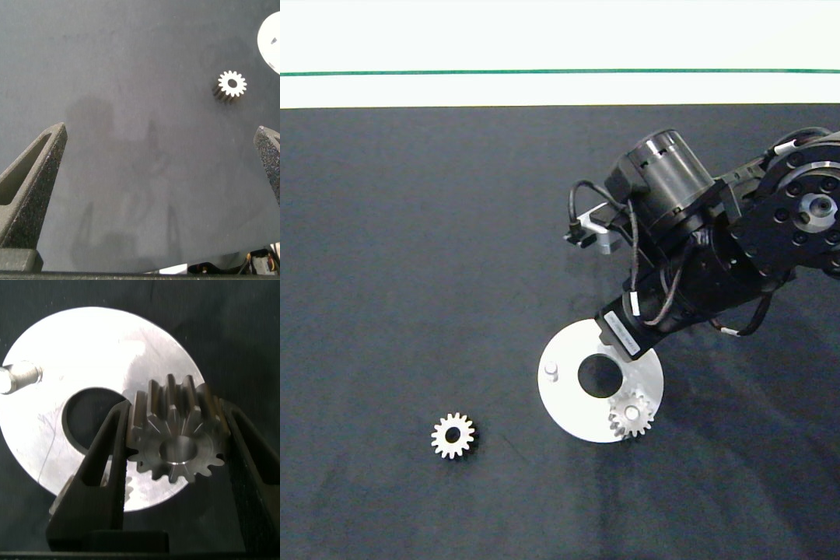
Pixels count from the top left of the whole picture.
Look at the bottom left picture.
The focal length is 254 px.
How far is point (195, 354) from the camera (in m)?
0.143
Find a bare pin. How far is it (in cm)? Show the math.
Pixel: (14, 378)
Edges: (13, 364), (19, 389)
Apparent size = sqrt((19 - 13)**2 + (389 - 364)**2) = 26 px
True size ~ 1.4 cm
Distance = focal length * true size / apparent size = 254 * 1.4 / 26 = 13.7 cm
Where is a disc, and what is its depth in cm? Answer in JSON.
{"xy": [76, 350], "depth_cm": 14.4}
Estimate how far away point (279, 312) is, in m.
0.130
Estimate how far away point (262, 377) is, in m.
0.144
